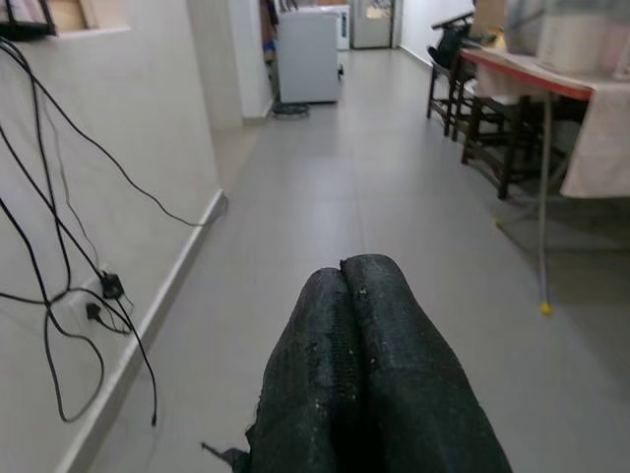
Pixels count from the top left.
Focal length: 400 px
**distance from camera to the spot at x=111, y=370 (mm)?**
Around 938 mm.

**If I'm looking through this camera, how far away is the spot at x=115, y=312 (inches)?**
About 37.2 in from the camera.

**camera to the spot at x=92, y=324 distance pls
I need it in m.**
The spot at x=92, y=324 sits about 0.869 m away.

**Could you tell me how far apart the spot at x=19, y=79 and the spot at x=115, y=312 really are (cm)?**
Around 52.7 cm.

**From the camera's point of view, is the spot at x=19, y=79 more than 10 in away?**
Yes

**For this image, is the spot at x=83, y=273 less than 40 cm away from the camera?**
No

